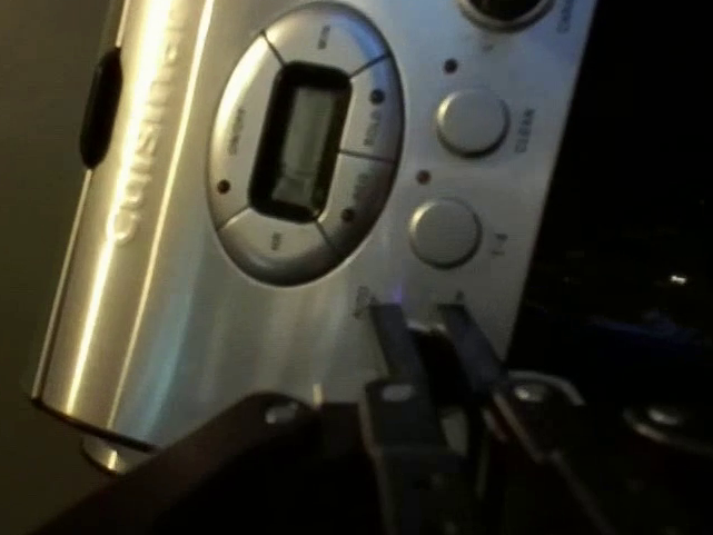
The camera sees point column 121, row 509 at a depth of 0.096m.
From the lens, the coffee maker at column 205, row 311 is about 0.182m away.
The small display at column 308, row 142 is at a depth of 0.182m.
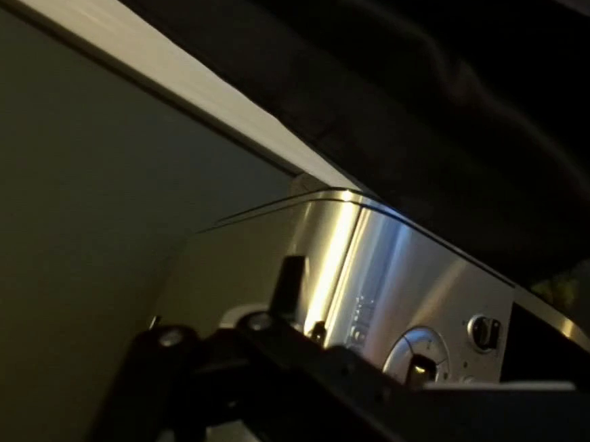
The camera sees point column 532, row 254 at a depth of 0.516m.
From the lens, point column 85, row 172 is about 0.435m away.
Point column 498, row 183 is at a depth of 0.498m.
